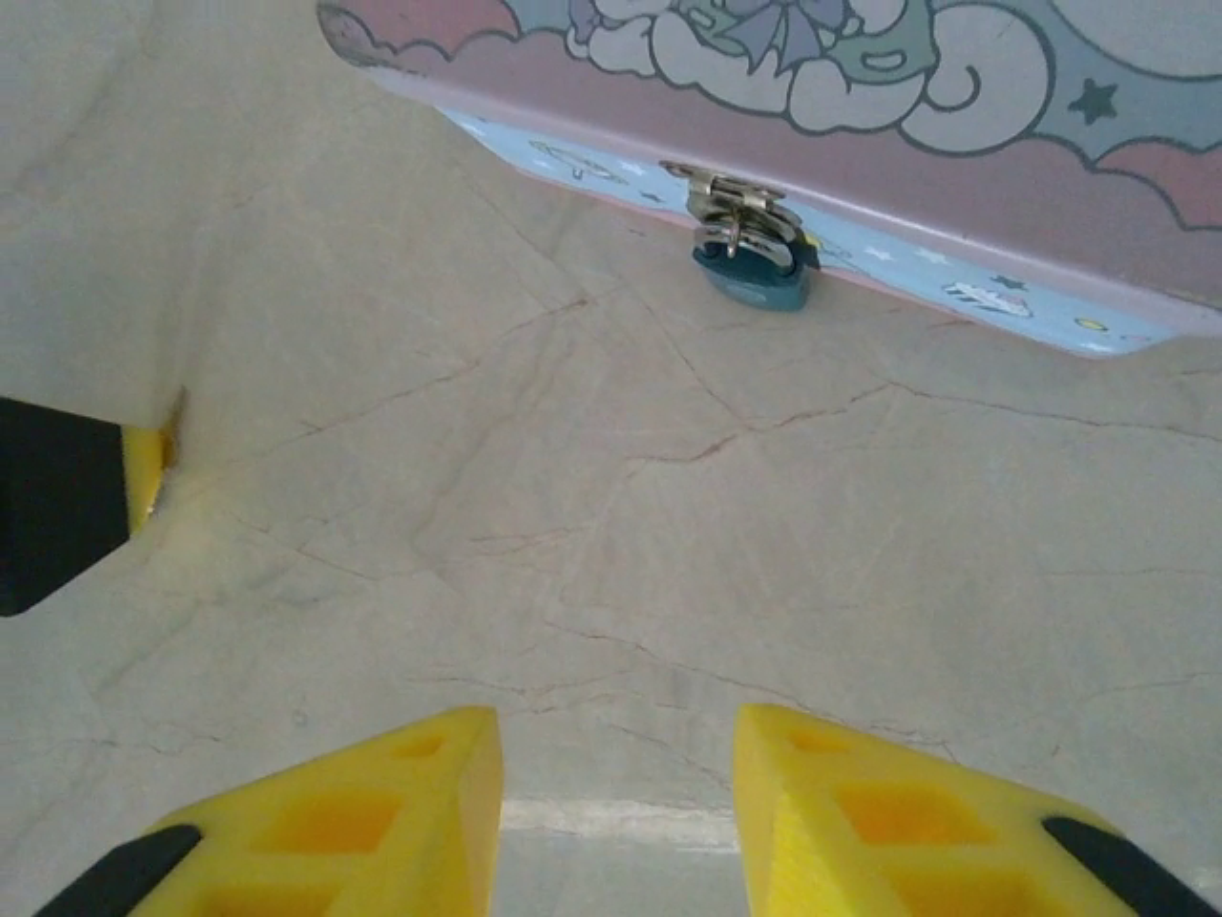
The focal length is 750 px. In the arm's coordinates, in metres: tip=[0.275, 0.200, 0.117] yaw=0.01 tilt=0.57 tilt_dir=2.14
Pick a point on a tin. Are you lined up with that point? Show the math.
Tin: at (764, 79)
Spot straight below the gripper: (747, 603)
Offset right in the picture ≈ 0.017 m
Offset up in the picture ≈ 0.094 m
Picture right, in the arm's axes = (cos(yaw), sin(yaw)) = (cos(0.01), sin(0.01)) = (1.000, 0.010)
Picture up, in the arm's axes = (-sin(yaw), cos(yaw)) = (-0.010, 1.000)
Move = offset right × picture right + offset up × picture up = 0.017 × (1.000, 0.010) + 0.094 × (-0.010, 1.000) = (0.016, 0.094) m
Target = tip + move = (0.275, 0.200) + (0.016, 0.094) = (0.291, 0.294) m
Distance to move = √(0.016² + 0.094²) = 0.095 m
Lined up (within 0.02 m)? 0.095 ≥ 0.02, so no
